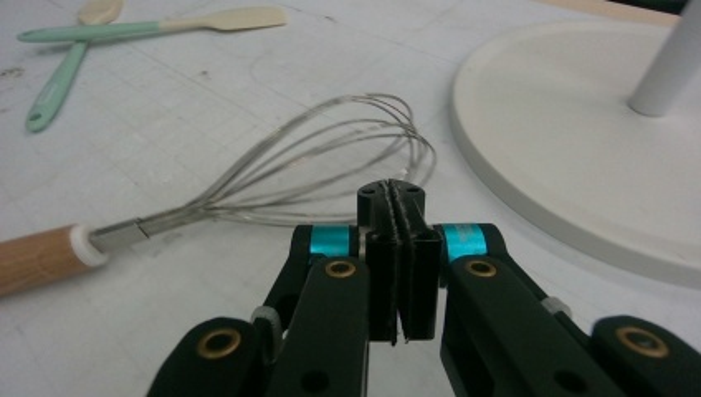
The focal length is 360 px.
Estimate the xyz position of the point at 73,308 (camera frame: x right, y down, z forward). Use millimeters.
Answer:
(-115, 46, 148)

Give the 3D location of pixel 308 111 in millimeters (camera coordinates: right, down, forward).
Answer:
(-27, -54, 226)

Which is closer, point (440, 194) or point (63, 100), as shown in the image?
point (440, 194)

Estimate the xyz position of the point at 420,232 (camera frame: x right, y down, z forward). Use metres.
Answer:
(0.016, 0.008, 0.080)

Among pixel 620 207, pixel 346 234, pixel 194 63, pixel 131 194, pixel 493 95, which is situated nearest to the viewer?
pixel 346 234

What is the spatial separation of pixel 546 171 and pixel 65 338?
0.712 feet

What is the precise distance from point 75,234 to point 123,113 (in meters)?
0.12

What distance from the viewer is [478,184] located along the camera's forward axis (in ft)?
0.59

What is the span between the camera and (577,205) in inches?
6.11

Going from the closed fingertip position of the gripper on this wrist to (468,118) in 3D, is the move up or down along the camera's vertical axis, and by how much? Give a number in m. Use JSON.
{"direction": "up", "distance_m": 0.050}

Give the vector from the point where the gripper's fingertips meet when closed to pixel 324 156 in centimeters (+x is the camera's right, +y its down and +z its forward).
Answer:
(-2.3, -2.9, 8.6)

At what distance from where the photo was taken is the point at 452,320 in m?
0.07

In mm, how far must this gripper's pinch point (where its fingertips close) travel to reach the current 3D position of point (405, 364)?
57

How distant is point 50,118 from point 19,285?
13.3 cm

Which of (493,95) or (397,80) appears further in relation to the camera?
(397,80)

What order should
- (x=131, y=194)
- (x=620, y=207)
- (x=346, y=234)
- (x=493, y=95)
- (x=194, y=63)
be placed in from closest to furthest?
(x=346, y=234), (x=620, y=207), (x=131, y=194), (x=493, y=95), (x=194, y=63)

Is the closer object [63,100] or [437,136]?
[437,136]

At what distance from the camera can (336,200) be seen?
178 mm

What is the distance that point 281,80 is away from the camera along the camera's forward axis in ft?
0.82

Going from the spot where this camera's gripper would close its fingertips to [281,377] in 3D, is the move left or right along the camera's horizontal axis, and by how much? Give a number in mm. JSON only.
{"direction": "left", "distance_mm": 18}

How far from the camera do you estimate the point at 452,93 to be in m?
0.21

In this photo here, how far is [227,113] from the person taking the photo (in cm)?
22.8

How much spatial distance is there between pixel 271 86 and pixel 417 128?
105mm

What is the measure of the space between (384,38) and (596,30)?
0.15m

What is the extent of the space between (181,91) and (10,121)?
0.11 metres

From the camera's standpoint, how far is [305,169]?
193 millimetres

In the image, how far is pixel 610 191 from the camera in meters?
0.16
